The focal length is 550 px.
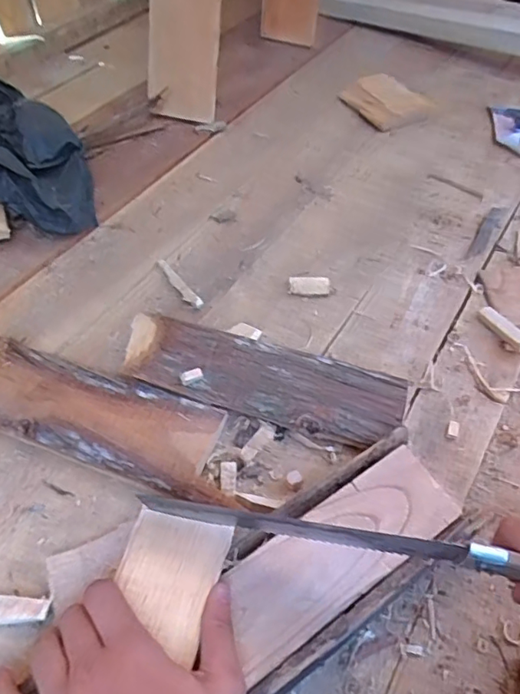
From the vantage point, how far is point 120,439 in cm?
44.1

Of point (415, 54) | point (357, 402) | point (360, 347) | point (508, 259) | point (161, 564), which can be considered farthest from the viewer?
point (415, 54)

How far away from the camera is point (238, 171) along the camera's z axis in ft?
2.331

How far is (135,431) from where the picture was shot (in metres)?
0.445

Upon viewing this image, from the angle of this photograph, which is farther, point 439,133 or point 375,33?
point 375,33

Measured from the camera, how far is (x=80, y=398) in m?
0.467

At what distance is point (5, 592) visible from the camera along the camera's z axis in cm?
38.7

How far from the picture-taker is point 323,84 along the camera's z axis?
84.0 centimetres

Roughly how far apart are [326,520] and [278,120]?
1.967 feet

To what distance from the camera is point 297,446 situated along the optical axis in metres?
0.459

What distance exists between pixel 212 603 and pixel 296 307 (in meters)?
0.313

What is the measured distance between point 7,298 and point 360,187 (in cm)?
43.2

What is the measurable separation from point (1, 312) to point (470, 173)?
1.913 ft

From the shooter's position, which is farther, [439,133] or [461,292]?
[439,133]

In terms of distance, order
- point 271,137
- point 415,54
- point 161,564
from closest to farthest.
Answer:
point 161,564 < point 271,137 < point 415,54

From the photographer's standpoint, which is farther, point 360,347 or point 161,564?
point 360,347

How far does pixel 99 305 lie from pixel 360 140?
43.7 centimetres

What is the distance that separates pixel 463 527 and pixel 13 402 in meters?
0.365

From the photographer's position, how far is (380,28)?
0.975 meters

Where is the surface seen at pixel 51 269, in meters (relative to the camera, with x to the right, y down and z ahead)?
(-0.225, -0.083, 0.594)

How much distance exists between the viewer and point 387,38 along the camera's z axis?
97.0cm

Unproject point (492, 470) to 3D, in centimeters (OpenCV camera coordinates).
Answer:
(19.1, 10.1, 45.1)

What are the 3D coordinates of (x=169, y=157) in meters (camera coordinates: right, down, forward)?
(-0.121, -0.251, 0.730)
